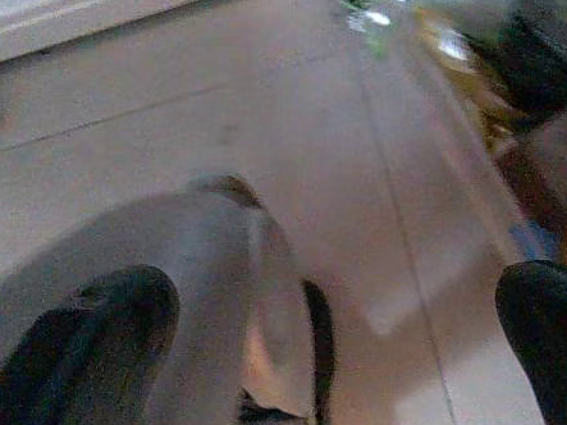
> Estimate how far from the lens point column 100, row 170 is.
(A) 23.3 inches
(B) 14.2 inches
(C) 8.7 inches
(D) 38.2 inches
A
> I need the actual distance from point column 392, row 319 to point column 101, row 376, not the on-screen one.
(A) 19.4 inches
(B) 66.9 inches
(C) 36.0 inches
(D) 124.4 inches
A
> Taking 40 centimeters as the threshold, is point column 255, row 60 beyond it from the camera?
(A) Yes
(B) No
A
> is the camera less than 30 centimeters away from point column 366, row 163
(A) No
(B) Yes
A
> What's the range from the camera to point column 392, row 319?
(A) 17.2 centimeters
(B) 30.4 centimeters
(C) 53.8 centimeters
C
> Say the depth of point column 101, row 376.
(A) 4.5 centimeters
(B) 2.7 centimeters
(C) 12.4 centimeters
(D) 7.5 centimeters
D
